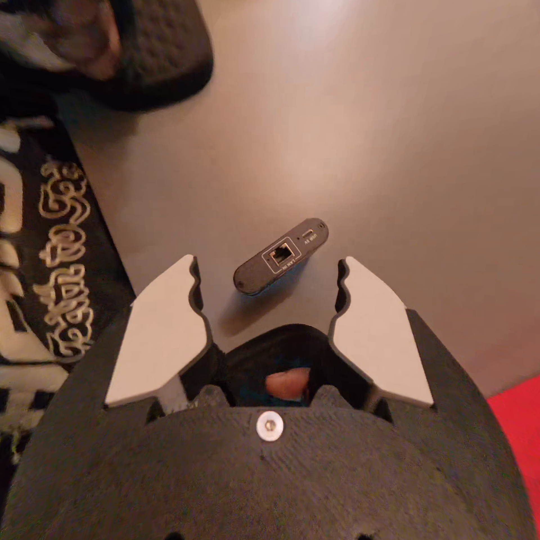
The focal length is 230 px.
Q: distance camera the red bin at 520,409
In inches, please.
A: 7.3 in
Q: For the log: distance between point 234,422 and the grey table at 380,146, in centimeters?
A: 26.3 cm
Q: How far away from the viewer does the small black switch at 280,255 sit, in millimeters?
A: 159 mm
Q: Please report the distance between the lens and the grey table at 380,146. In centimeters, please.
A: 22.6 cm
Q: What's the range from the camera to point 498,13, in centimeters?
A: 25.1 cm
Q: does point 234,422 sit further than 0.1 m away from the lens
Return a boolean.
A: false
